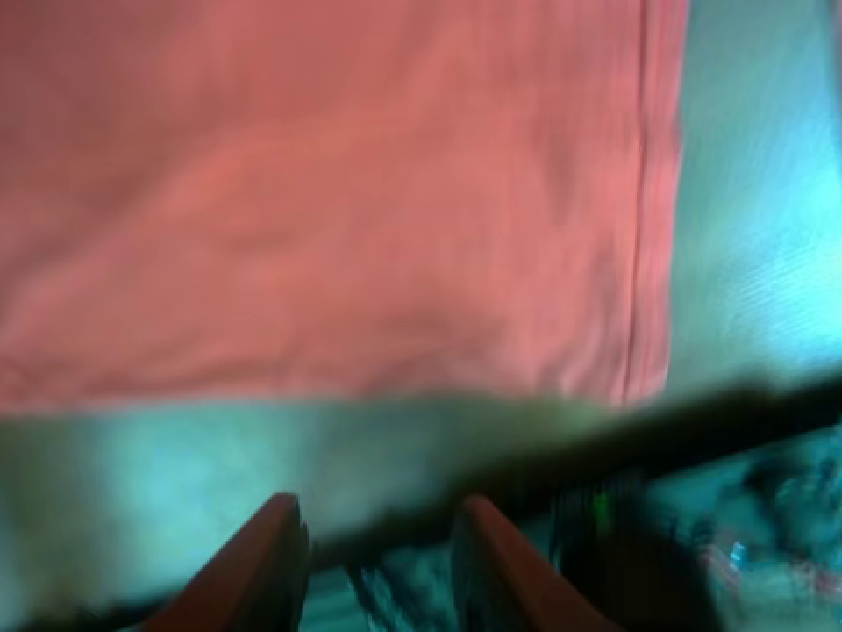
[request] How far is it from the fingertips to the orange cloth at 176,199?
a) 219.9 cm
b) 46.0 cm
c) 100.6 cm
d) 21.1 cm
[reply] d) 21.1 cm
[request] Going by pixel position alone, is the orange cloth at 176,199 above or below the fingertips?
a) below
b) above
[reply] b) above
